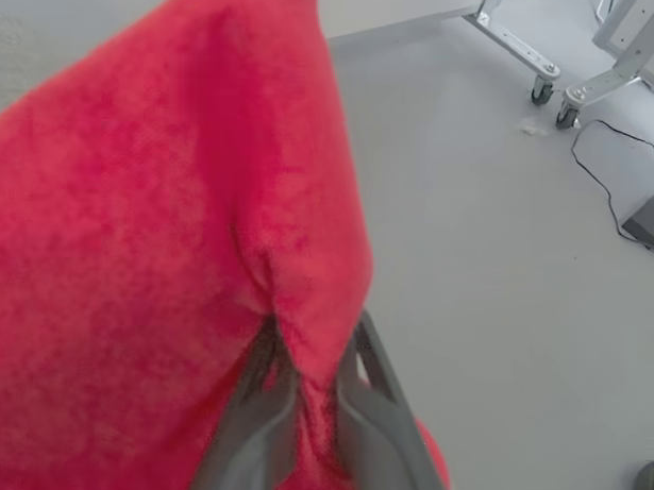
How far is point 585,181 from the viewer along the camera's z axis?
82.4 centimetres

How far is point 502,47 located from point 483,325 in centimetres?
63.7

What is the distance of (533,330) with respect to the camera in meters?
0.64

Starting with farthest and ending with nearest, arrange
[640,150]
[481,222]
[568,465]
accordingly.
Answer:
[640,150], [481,222], [568,465]

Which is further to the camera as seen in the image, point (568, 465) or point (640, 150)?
point (640, 150)

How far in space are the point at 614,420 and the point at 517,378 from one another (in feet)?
0.37

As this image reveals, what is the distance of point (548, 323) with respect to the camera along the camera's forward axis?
2.117ft

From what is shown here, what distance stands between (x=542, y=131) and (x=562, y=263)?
0.910 feet

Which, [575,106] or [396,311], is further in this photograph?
[575,106]

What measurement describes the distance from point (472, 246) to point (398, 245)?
4.05 inches

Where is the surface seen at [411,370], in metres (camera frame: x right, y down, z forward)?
(0.090, 0.133, 0.567)

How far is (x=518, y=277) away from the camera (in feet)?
2.23

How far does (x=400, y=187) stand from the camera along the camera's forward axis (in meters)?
0.74

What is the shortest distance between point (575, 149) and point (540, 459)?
53.1 cm

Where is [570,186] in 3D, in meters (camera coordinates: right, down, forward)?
(0.369, -0.088, 0.808)

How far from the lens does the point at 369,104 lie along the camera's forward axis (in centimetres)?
84.3

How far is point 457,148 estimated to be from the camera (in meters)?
0.81

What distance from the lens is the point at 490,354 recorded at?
1.974 feet

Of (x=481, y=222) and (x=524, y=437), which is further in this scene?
(x=481, y=222)

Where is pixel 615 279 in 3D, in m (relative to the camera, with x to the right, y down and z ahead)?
(0.382, 0.045, 0.712)

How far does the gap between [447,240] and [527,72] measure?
48.4cm

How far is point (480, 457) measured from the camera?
0.53 m

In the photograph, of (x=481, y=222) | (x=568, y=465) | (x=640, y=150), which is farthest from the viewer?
(x=640, y=150)
